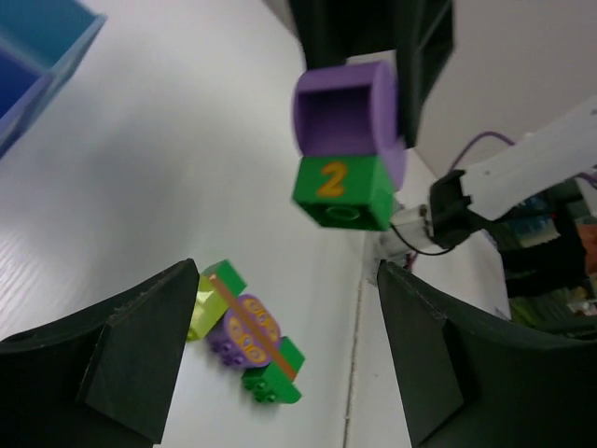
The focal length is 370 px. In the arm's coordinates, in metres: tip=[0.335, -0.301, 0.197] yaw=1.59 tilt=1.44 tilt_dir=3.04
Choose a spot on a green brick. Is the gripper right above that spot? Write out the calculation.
Green brick: pixel (340, 192)
Going straight down, the gripper lands at: (121, 345)
Gap right in the picture ≈ -0.007 m, ignoring height (the point only appears right of the landing spot because of the viewpoint)
Gap up in the picture ≈ 0.015 m
Picture right, in the arm's axes = (cos(yaw), sin(yaw)) = (cos(1.59), sin(1.59)) = (-0.019, 1.000)
Picture up, in the arm's axes = (-sin(yaw), cos(yaw)) = (-1.000, -0.019)
Move = gap right · picture right + gap up · picture up = -0.007 · (-0.019, 1.000) + 0.015 · (-1.000, -0.019) = (-0.015, -0.007) m
Target = tip + move = (0.335, -0.301) + (-0.015, -0.007) = (0.320, -0.308) m
Length of the move = √((-0.015)² + (-0.007)²) = 0.017 m
Lined up (within 0.02 m)? 0.017 < 0.02, so yes
